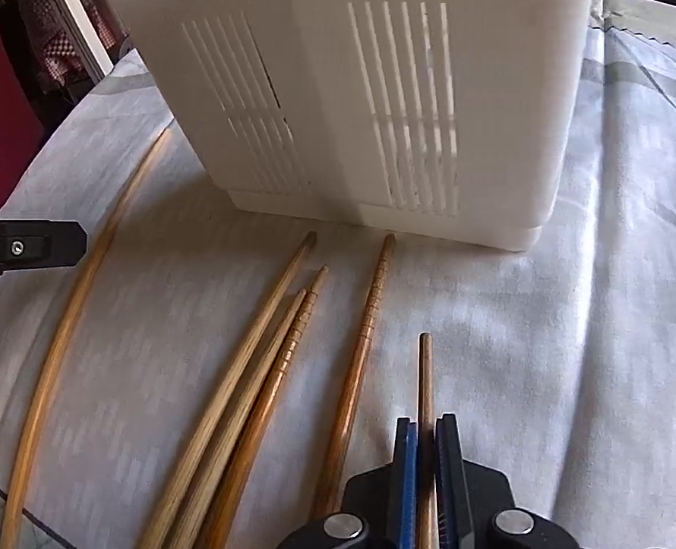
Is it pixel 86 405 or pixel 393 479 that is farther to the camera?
pixel 86 405

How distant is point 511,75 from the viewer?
9.9cm

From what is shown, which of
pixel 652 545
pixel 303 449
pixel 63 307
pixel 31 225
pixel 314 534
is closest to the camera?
pixel 314 534

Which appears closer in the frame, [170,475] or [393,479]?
[393,479]

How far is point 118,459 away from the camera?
0.15m

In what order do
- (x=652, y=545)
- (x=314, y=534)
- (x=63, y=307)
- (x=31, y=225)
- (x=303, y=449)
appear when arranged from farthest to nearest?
(x=63, y=307), (x=31, y=225), (x=303, y=449), (x=652, y=545), (x=314, y=534)

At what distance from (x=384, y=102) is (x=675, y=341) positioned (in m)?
0.12

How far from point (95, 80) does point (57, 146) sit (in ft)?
1.92

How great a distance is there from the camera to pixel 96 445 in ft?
0.53

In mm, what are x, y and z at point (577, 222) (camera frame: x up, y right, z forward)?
(21, 89, 160)

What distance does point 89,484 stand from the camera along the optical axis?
0.15 metres

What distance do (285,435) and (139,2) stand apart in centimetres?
14.3

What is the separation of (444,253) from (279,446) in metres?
0.09

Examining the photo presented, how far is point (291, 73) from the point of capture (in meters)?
0.12

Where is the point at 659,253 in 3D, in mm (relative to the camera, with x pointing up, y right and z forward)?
(11, 119, 145)

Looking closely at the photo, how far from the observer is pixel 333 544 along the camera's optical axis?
0.07 meters

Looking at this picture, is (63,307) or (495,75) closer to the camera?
(495,75)

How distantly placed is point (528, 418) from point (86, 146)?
0.32m

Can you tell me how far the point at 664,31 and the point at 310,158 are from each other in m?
0.27

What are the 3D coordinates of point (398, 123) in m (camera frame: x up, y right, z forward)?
(0.043, 0.016, 0.126)

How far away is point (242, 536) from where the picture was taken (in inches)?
5.07

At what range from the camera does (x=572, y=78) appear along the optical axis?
0.10 m

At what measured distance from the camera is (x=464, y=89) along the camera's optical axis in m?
0.11
